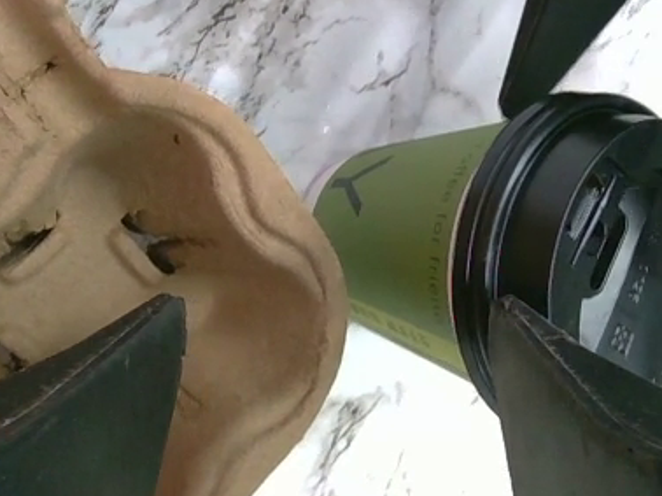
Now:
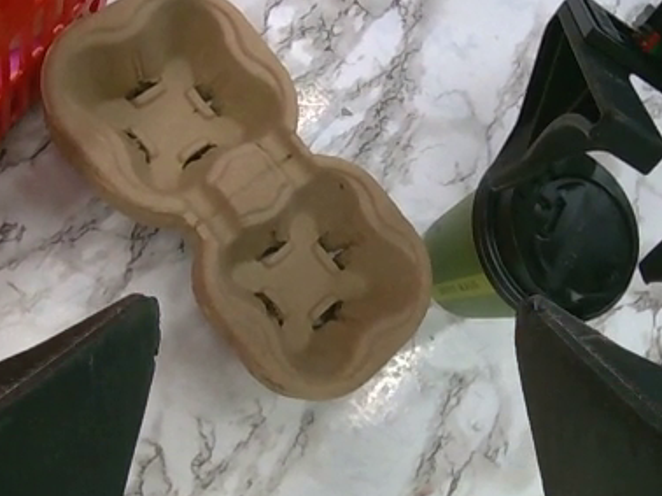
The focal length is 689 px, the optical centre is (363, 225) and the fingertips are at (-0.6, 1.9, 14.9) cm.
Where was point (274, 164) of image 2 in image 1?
[4, 95]
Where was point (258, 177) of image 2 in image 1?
out of view
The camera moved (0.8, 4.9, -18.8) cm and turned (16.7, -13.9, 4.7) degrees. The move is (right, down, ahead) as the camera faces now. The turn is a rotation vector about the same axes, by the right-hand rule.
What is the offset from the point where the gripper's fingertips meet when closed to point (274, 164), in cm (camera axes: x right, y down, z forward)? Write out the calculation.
In image 1: (4, 95)
Lens distortion: small
Without the rotation = (4, 95) rotated by (-16.7, 13.9, -4.7) degrees = (198, 321)
Shift in y = 321 - 164 = 157 px
Pixels from centre = 321 - 225 = 96 px
Depth = (focal length * move down - pixels from centre * move ahead) / shift = (689 * 4.9 - 96 * (-18.8)) / 157 = (3376.1 - (-1804.8)) / 157 = 5180.9 / 157 = 33.0 cm
Right of the camera = (x - centre x) * depth / focal length = (274 - 363) * 33.0 / 689 = -4.3 cm
Down from the camera = (y - centre y) * depth / focal length = (164 - 225) * 33.0 / 689 = -2.9 cm
From the fingertips = (right, down, depth) - fingertips = (-4.3, -2.9, 33.0) - (-0.6, 1.9, 14.9) = (-3.7, -4.8, 18.1) cm
Is that point where the fingertips would close? no
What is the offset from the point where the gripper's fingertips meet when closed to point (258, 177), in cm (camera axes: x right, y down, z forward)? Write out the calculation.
In image 1: out of view, so can't triangulate
Depth ~ 32.6 cm
Right of the camera = (x - centre x) * depth / focal length = (258 - 363) * 32.6 / 689 = -5.0 cm
Down from the camera = (y - centre y) * depth / focal length = (177 - 225) * 32.6 / 689 = -2.3 cm
From the fingertips = (right, down, depth) - fingertips = (-5.0, -2.3, 32.6) - (-0.6, 1.9, 14.9) = (-4.4, -4.2, 17.7) cm
Is that point where the fingertips would close? no
